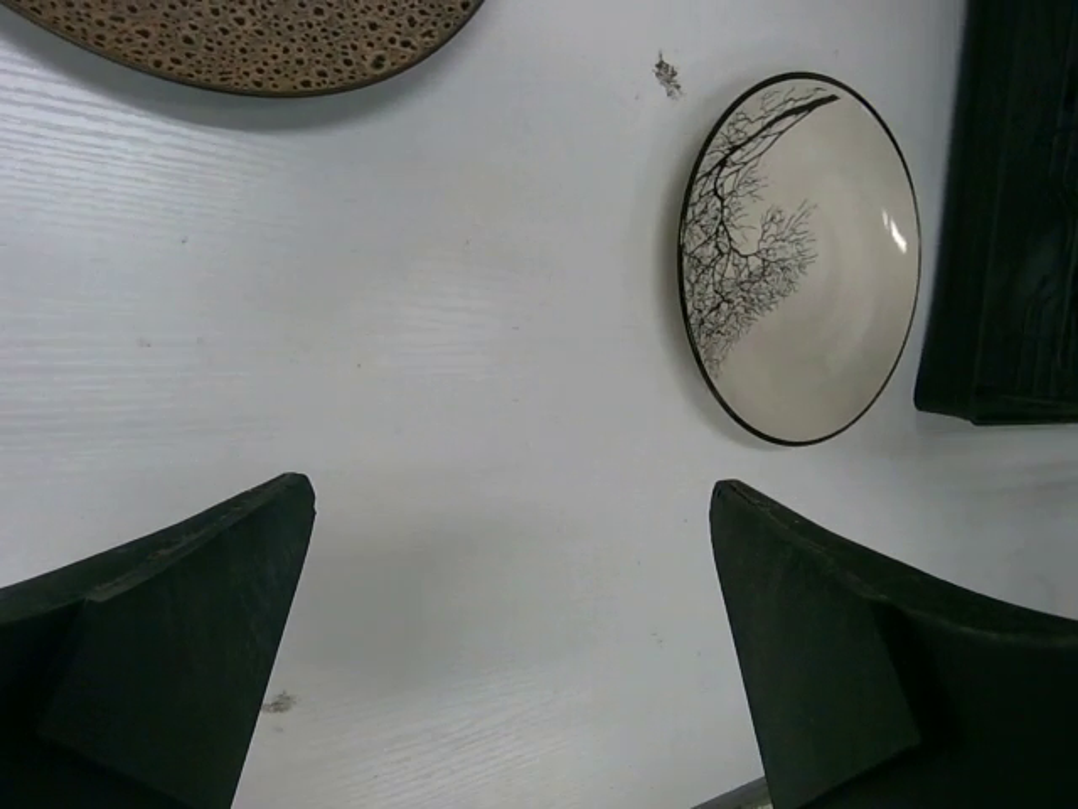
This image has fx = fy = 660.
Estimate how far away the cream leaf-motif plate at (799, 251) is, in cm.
37.6
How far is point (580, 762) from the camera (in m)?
0.371
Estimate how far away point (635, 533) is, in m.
0.369
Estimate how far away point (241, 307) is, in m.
0.255
